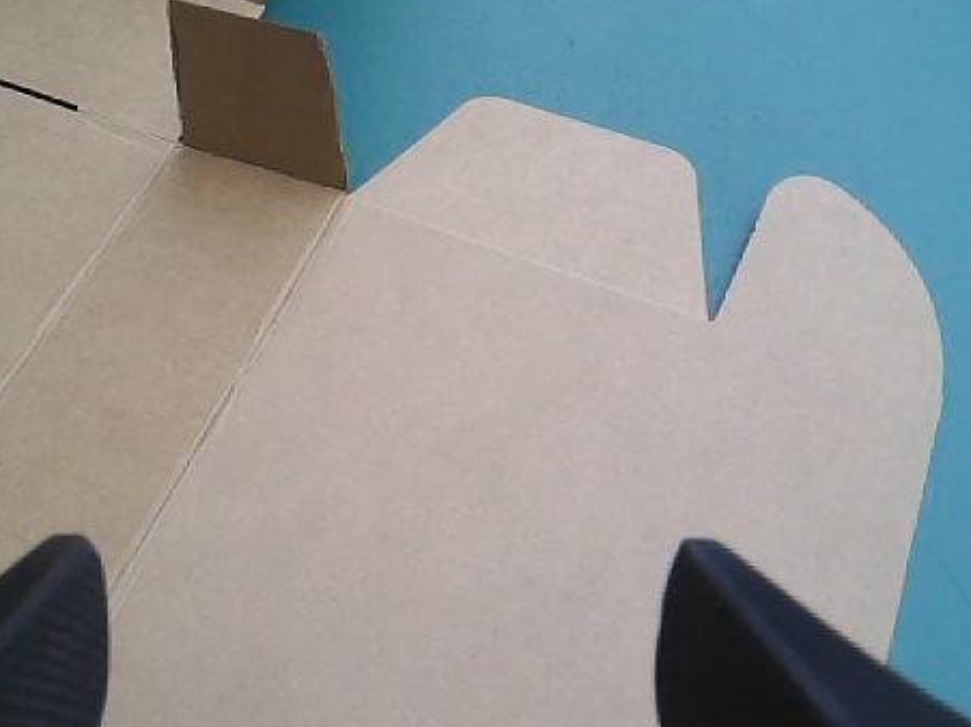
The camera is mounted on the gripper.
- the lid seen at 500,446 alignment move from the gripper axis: 55mm to the right, then 134mm down.
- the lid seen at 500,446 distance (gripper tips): 341mm.
